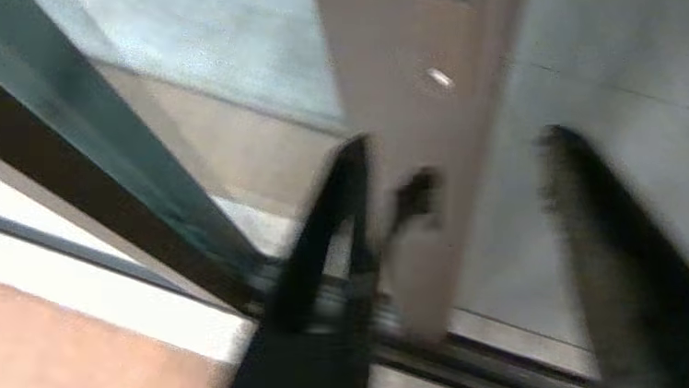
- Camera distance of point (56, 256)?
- roughly 141.6 cm
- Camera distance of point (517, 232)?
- roughly 130.0 cm
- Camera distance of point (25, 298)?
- roughly 142.4 cm
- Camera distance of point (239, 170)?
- roughly 146.8 cm
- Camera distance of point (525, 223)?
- roughly 130.3 cm
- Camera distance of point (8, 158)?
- roughly 62.1 cm
